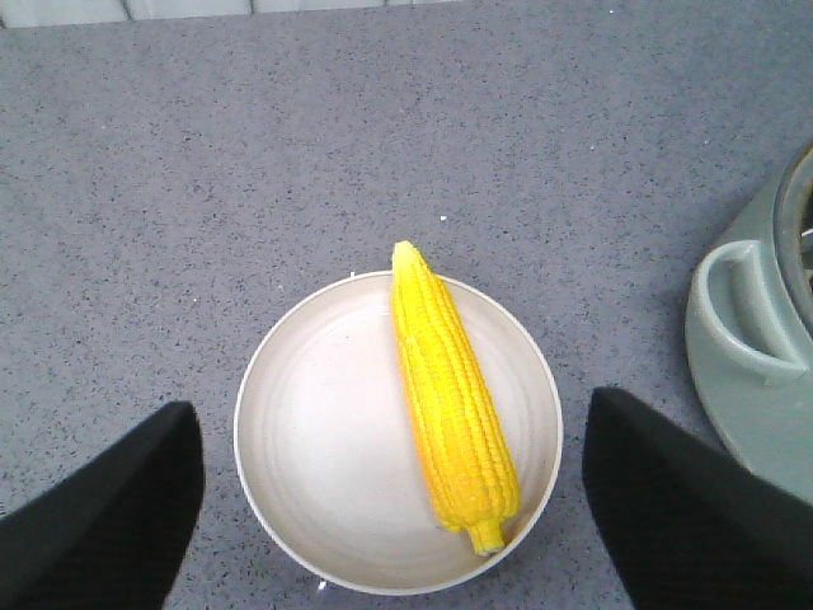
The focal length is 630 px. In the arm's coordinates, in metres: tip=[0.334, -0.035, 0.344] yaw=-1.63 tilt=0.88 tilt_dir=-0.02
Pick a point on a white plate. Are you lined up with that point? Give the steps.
White plate: at (306, 445)
Going straight down, the gripper lands at: (402, 559)
Offset right in the image ≈ -0.058 m
Offset up in the image ≈ 0.065 m
Image right, in the arm's axes = (cos(yaw), sin(yaw)) = (cos(-1.63), sin(-1.63)) = (-0.059, -0.998)
Image up, in the arm's axes = (-sin(yaw), cos(yaw)) = (0.998, -0.059)
Move = offset right × image right + offset up × image up = -0.058 × (-0.059, -0.998) + 0.065 × (0.998, -0.059) = (0.068, 0.054) m
Target = tip + move = (0.334, -0.035) + (0.068, 0.054) = (0.402, 0.019) m
Distance to move = √(0.068² + 0.054²) = 0.087 m
Lined up (within 0.02 m)? 0.087 ≥ 0.02, so no
